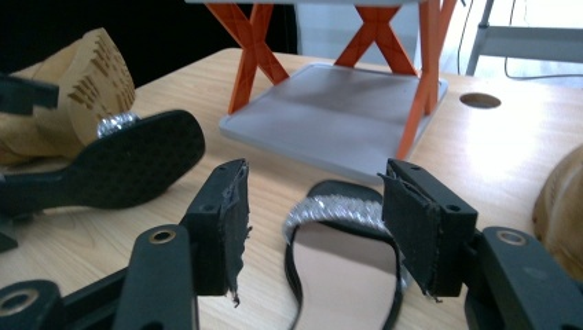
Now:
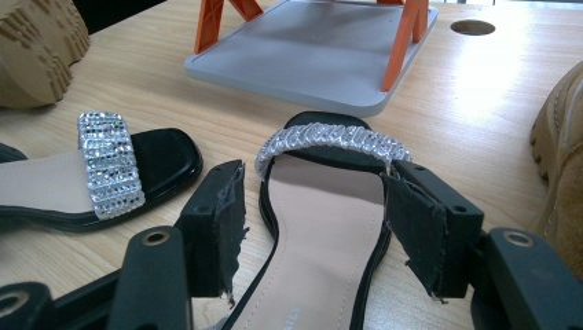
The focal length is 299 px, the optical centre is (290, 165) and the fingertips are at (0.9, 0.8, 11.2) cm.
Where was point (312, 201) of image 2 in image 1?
[333, 267]
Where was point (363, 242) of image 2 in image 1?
[376, 310]
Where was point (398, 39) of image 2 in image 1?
[412, 110]
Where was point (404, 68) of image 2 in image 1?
[417, 138]
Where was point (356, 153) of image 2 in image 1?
[372, 226]
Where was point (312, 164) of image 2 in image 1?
[333, 230]
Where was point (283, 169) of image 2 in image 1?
[307, 234]
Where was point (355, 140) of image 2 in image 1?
[372, 218]
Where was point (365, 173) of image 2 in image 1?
[379, 243]
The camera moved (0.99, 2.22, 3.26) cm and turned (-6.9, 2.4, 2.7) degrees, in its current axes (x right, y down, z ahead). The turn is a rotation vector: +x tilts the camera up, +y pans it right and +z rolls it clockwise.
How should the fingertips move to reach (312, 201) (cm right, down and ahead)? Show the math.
In image 1: (333, 267)
Lens distortion: small
Without the rotation = (333, 267) rotated by (6.9, -2.4, -2.7) degrees = (323, 226)
Shift in y = 226 - 201 = 25 px
Pixels from centre = 226 - 165 = 61 px
Depth = (focal length * move down - pixels from centre * move ahead) / shift = (299 * 2.22 - 61 * 3.26) / 25 = (663.78 - 198.86) / 25 = 464.92 / 25 = 18.6 cm
Right of the camera = (x - centre x) * depth / focal length = (312 - 290) * 18.6 / 299 = 1.4 cm
Down from the camera = (y - centre y) * depth / focal length = (201 - 165) * 18.6 / 299 = 2.2 cm
From the fingertips = (right, down, depth) - fingertips = (1.4, 2.2, 18.6) - (0.9, 0.8, 11.2) = (0.5, 1.4, 7.4) cm
If I closed now, would that point be between the fingertips? no
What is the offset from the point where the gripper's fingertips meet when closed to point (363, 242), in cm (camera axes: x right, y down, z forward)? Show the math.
In image 1: (376, 310)
Lens distortion: small
Without the rotation = (376, 310) rotated by (6.9, -2.4, -2.7) degrees = (364, 263)
Shift in y = 263 - 242 = 21 px
Pixels from centre = 263 - 165 = 98 px
Depth = (focal length * move down - pixels from centre * move ahead) / shift = (299 * 2.22 - 98 * 3.26) / 21 = (663.78 - 319.48) / 21 = 344.3 / 21 = 16.4 cm
Right of the camera = (x - centre x) * depth / focal length = (363 - 290) * 16.4 / 299 = 4.0 cm
Down from the camera = (y - centre y) * depth / focal length = (242 - 165) * 16.4 / 299 = 4.2 cm
From the fingertips = (right, down, depth) - fingertips = (4.0, 4.2, 16.4) - (0.9, 0.8, 11.2) = (3.1, 3.4, 5.2) cm
If I closed now, would that point be between the fingertips? no
